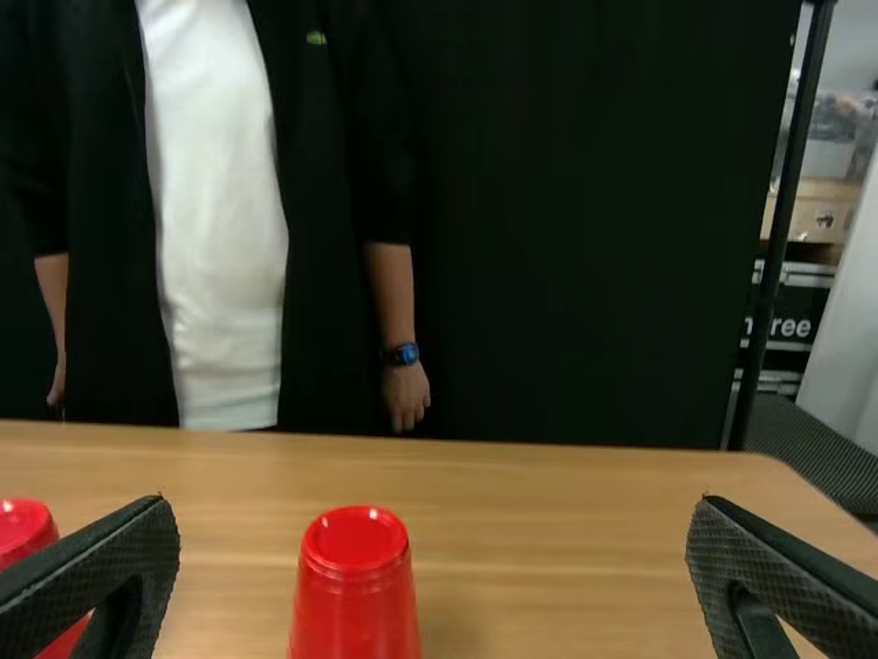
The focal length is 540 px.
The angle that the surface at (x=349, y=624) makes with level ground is 82°.
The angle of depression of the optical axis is 16°.
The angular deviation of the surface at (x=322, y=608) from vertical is 10°.
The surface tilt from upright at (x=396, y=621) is 8°.
